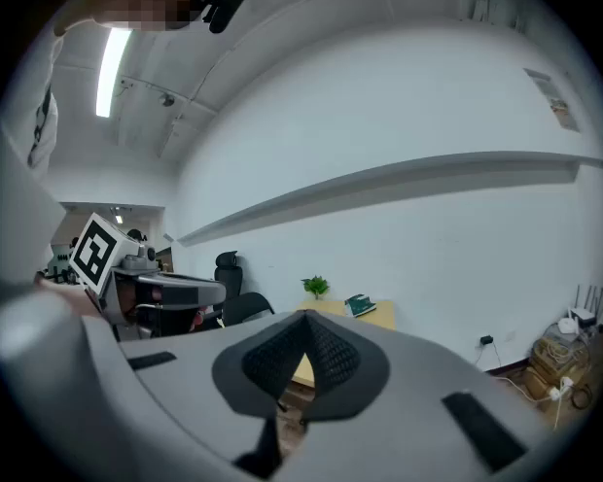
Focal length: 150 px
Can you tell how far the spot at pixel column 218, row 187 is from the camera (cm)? 144.4 cm.
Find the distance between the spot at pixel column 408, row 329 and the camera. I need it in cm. 71.4 cm.
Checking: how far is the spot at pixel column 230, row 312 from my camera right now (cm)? 98.7 cm.
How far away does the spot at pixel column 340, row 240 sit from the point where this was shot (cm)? 93.8 cm.
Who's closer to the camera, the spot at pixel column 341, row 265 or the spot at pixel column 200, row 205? The spot at pixel column 341, row 265.
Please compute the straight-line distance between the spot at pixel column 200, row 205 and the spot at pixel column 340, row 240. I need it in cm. 180.7 cm.
